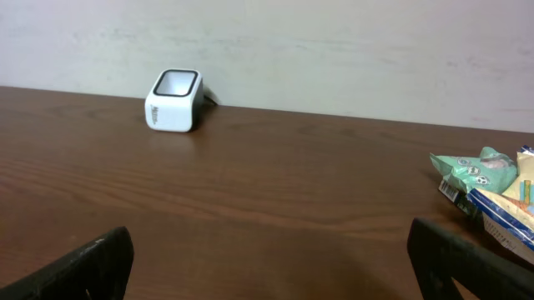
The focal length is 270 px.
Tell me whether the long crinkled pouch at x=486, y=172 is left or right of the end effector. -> right
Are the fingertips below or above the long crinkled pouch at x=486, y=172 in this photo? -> below
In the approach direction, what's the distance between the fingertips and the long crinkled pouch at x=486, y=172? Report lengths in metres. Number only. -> 0.230
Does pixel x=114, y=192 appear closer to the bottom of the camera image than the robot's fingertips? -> no
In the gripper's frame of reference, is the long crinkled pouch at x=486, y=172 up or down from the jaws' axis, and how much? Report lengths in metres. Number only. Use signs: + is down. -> 0.098
